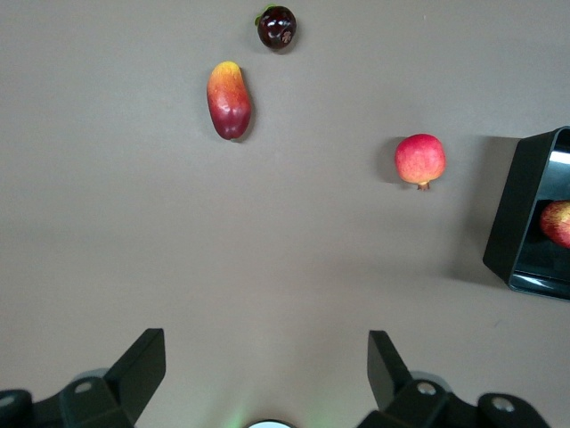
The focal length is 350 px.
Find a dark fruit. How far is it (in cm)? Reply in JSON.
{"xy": [277, 27], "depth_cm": 52.1}
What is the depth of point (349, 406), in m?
0.67
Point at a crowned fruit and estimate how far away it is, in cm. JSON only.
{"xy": [420, 160], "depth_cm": 51.8}
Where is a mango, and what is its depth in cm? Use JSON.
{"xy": [229, 100], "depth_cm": 54.0}
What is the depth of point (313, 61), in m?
0.57
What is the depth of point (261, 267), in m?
0.64
